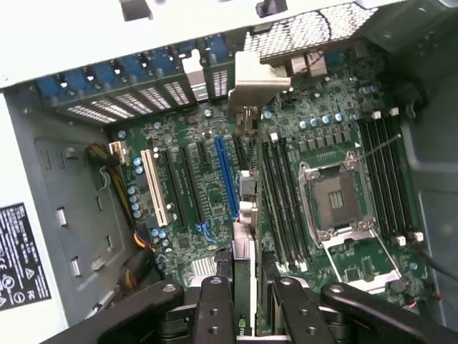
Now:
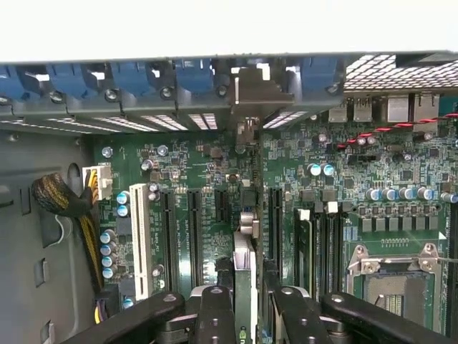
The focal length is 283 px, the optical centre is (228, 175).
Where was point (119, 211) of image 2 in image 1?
[136, 170]
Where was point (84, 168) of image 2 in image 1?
[109, 144]
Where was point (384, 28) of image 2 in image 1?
[224, 22]
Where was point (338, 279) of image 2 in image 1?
[292, 188]
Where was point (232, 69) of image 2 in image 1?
[180, 55]
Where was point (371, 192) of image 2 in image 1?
[299, 123]
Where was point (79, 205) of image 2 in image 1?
[113, 159]
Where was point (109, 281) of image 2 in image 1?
[139, 221]
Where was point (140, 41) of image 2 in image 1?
[136, 46]
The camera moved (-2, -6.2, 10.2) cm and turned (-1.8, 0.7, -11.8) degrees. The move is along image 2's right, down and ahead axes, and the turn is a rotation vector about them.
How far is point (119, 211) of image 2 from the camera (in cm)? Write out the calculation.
Match in image 1: (136, 170)
Lens distortion: small
With the camera's turn undone = (136, 170) rotated by (1.8, -0.7, 11.8) degrees = (136, 142)
Parallax in y = 142 − 211 = -69 px
Pixels from centre = 142 − 175 = -33 px
Depth = (focal length × move down − pixels from centre × move ahead) / parallax = (283 × (-6.2) − (-33) × 10.2) / (-69) = (-1754.6 − (-336.6)) / (-69) = -1418 / (-69) = 20.6 cm
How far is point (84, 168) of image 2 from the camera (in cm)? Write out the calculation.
Match in image 1: (109, 144)
Lens distortion: small
With the camera's turn undone = (109, 144) rotated by (1.8, -0.7, 11.8) degrees = (114, 111)
Parallax in y = 111 − 168 = -57 px
Pixels from centre = 111 − 175 = -64 px
Depth = (focal length × move down − pixels from centre × move ahead) / parallax = (283 × (-6.2) − (-64) × 10.2) / (-57) = (-1754.6 − (-652.8)) / (-57) = -1101.8 / (-57) = 19.3 cm
